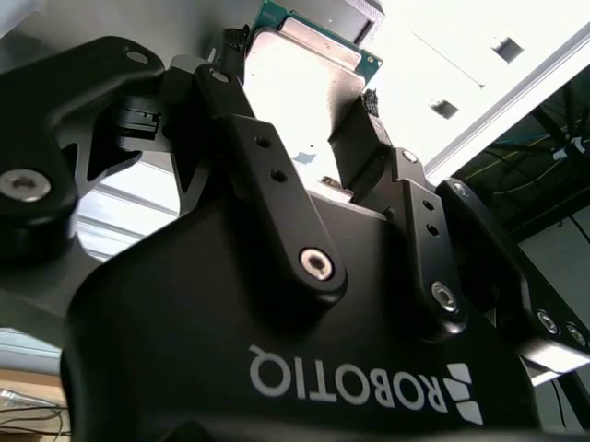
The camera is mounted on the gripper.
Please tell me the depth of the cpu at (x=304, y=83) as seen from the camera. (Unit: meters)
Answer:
Depth: 0.144 meters.
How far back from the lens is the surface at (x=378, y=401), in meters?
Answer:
Approximately 0.065 meters.
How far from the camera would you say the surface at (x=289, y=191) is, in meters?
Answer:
Maybe 0.083 meters.
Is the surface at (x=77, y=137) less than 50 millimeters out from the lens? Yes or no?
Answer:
No
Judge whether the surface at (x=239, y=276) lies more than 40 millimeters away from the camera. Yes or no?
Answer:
Yes
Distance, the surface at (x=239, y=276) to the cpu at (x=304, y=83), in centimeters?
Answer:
Straight line: 9.9 centimeters.
